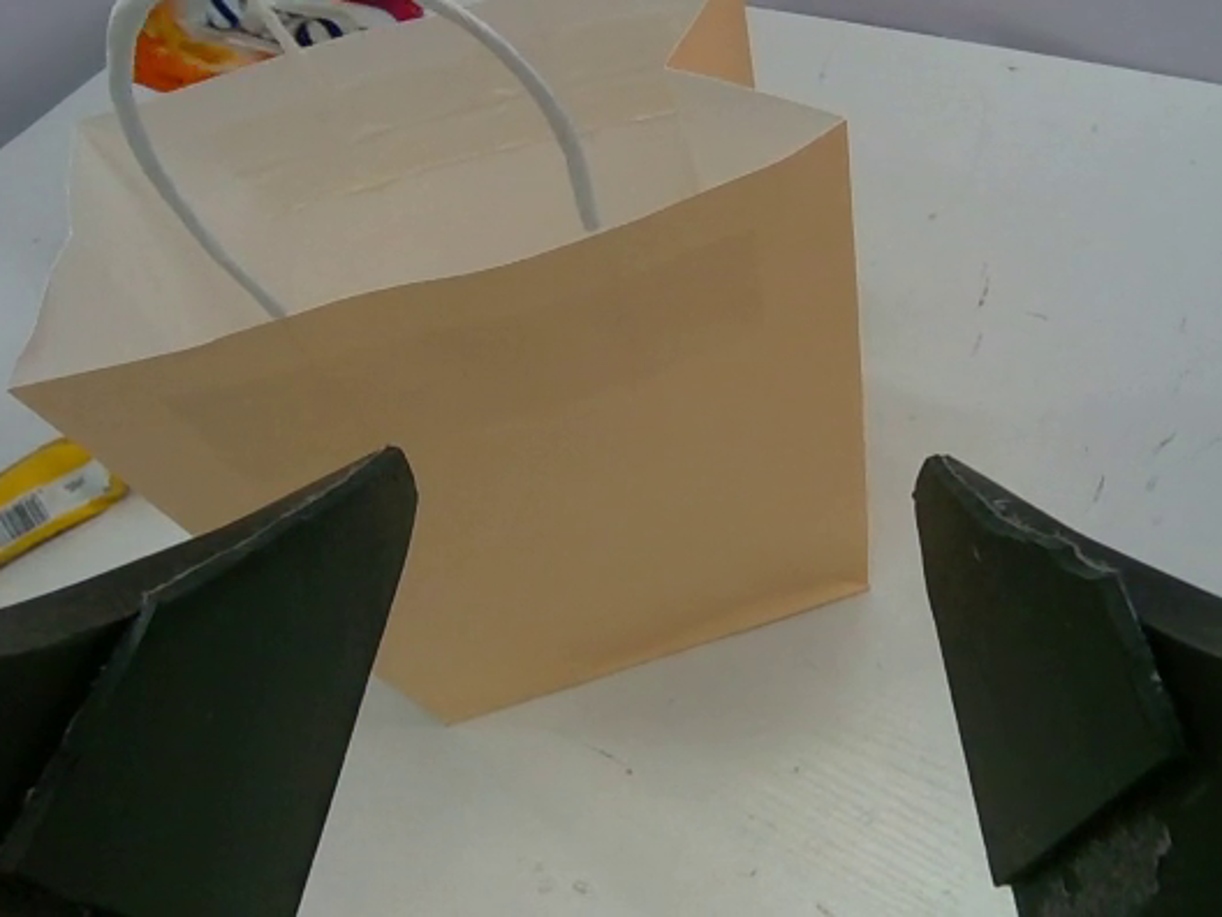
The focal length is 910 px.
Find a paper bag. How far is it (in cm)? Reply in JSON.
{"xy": [621, 406], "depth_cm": 26.9}
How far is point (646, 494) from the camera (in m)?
0.310
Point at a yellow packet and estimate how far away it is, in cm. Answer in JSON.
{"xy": [56, 489], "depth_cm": 51.9}
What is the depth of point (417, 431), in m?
0.250
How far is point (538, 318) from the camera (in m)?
0.231
